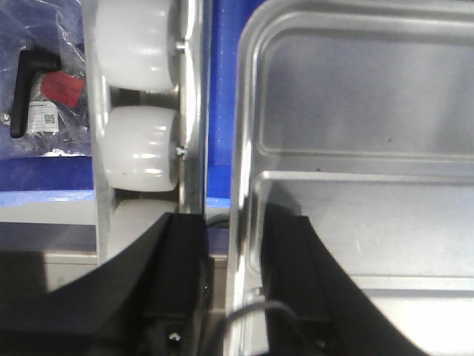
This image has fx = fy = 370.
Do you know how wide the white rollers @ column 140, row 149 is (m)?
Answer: 0.026
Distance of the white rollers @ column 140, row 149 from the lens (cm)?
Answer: 12.3
